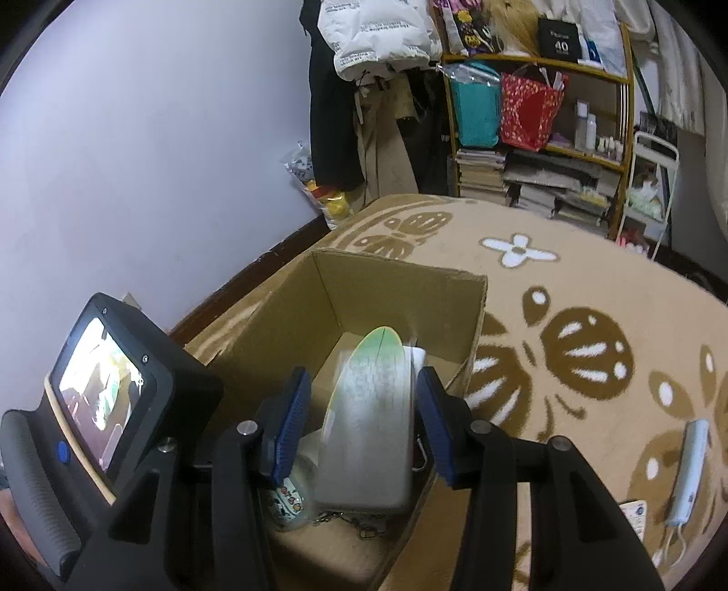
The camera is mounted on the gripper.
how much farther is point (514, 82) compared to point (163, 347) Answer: 49.5cm.
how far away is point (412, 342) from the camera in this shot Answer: 25.9cm.
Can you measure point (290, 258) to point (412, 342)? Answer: 113.2cm.
